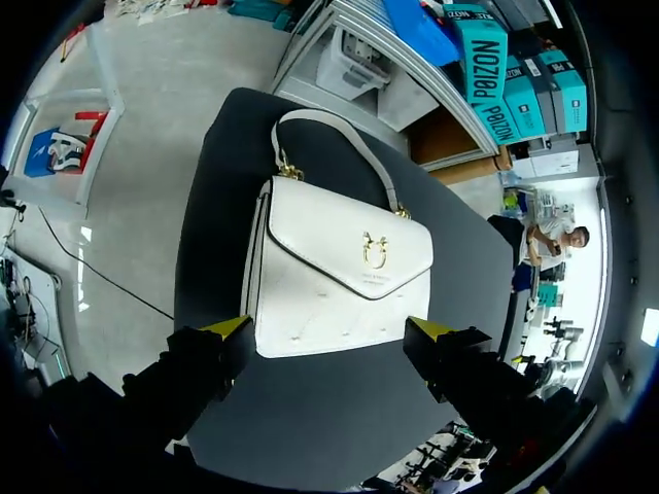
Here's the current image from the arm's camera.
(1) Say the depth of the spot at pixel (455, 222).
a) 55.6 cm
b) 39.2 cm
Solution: b) 39.2 cm
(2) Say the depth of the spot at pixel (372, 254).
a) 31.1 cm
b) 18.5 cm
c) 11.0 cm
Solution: b) 18.5 cm
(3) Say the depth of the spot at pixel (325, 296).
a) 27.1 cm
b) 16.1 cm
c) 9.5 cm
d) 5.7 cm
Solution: b) 16.1 cm
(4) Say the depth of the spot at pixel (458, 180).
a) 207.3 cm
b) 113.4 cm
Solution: b) 113.4 cm
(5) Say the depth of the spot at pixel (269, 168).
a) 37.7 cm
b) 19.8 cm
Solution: b) 19.8 cm
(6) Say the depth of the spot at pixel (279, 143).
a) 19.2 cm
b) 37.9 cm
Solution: a) 19.2 cm
